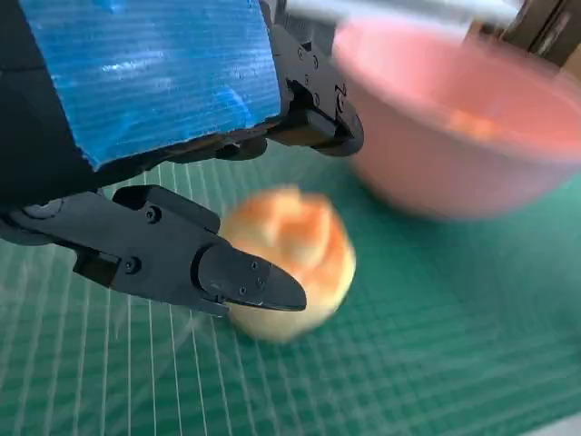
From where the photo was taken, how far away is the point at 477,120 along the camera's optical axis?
30.1 cm

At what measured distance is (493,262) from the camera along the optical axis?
0.265 metres

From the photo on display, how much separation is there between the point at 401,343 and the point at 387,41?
0.770ft

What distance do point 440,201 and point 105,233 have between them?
188 millimetres

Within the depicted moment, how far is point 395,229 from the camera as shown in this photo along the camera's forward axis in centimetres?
26.6

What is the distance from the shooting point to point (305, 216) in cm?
17.1

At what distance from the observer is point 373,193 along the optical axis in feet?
0.958

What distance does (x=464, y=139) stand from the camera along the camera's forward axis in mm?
171

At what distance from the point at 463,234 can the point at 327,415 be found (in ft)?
0.613

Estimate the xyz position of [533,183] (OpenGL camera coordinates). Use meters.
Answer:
(0.128, 0.020, -0.185)

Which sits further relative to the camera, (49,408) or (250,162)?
(250,162)

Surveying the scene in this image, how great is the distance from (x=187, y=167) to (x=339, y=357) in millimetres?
169

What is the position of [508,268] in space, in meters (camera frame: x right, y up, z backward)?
(0.164, -0.036, -0.263)

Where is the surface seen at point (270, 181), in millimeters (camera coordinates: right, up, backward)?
(-15, 30, -274)

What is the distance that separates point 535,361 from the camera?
20.8 cm

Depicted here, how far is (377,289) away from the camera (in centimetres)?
22.1

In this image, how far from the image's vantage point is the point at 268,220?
0.167 meters

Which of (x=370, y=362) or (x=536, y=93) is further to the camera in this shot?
(x=536, y=93)

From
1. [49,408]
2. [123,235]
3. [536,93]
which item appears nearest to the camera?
[123,235]

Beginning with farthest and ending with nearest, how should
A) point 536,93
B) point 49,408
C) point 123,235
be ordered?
point 536,93 > point 49,408 > point 123,235

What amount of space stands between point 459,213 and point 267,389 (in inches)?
6.11

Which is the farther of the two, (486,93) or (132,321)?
(486,93)
